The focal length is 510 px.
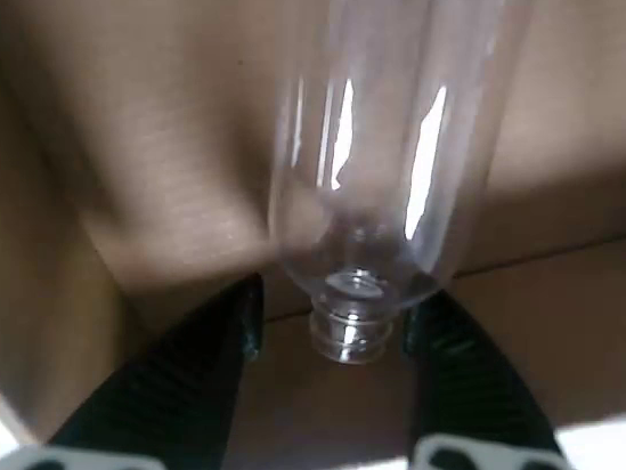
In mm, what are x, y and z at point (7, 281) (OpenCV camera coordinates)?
(-60, 9, 100)

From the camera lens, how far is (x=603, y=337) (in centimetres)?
12.7

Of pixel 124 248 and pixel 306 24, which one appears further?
pixel 124 248

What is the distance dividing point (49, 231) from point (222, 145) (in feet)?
0.15

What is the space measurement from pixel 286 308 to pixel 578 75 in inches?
3.71

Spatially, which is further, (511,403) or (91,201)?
(91,201)

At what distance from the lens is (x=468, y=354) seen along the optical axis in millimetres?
103

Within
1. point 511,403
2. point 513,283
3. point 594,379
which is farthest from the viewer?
point 513,283

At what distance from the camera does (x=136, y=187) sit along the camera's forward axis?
130 millimetres

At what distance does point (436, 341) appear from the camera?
4.22 inches

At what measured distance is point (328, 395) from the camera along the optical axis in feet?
0.43

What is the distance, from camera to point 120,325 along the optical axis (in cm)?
13.7

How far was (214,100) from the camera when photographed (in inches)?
4.82

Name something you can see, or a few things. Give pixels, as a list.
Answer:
- bottle (384,175)

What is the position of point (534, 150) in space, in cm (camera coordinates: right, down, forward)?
(5.5, -2.1, 12.9)

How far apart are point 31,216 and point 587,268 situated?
0.14m

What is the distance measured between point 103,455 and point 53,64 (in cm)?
8.7

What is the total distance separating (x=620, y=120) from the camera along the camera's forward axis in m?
0.13
